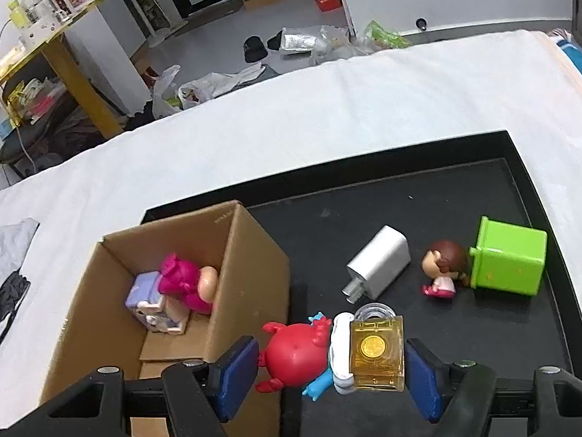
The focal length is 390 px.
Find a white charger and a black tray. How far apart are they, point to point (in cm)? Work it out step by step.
White charger: pixel (380, 261), depth ≈ 28.4 cm
Black tray: pixel (502, 351), depth ≈ 25.0 cm
Offset across the image ≈ 10.5 cm
Depth offset = 28.4 - 25.0 = 3.4 cm
Distance = √(offset across the image² + depth offset²) = √(10.5² + 3.4²) = 11.0 cm
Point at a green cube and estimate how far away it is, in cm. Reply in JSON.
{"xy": [508, 256], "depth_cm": 24.1}
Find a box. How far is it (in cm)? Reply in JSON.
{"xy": [256, 282], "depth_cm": 25.5}
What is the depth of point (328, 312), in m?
0.311
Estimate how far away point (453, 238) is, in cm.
31.6
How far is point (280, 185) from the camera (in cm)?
39.1
